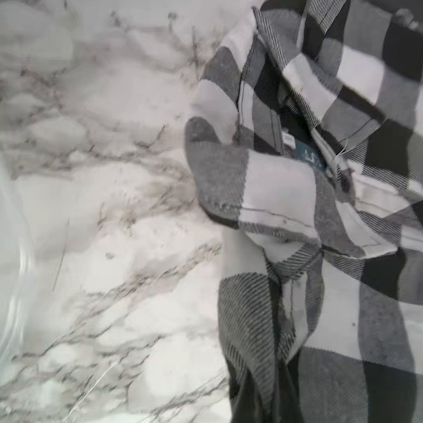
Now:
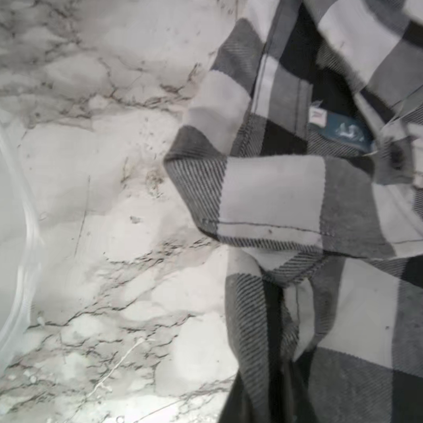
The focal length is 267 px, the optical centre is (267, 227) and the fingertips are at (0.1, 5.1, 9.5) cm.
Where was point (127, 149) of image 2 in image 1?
[103, 196]
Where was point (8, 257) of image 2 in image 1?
out of view
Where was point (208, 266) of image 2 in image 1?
[176, 293]
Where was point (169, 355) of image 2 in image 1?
[141, 374]
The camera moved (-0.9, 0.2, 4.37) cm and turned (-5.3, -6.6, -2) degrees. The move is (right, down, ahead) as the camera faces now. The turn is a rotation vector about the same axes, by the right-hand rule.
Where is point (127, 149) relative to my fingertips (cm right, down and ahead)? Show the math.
Match in image 1: (103, 196)
Lens distortion: small, but non-square pixels can throw off triangulation
Depth ≈ 19.2 cm
Right of the camera ≈ -10.0 cm
Down from the camera ≈ -5.2 cm
Offset = (right, down, depth) - fingertips = (-10.0, -5.2, 19.2) - (0.1, 5.1, 9.5) = (-10.1, -10.3, 9.7) cm
Between the fingers? no
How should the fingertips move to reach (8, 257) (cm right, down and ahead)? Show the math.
Match in image 1: out of view, so can't triangulate
Depth ≈ 18.3 cm
Right of the camera = (x - centre x) × depth / focal length = (8 - 267) × 18.3 / 267 = -17.8 cm
Down from the camera = (y - centre y) × depth / focal length = (257 - 227) × 18.3 / 267 = 2.1 cm
Offset = (right, down, depth) - fingertips = (-17.8, 2.1, 18.3) - (0.1, 5.1, 9.5) = (-17.9, -3.0, 8.8) cm
Between the fingers? no
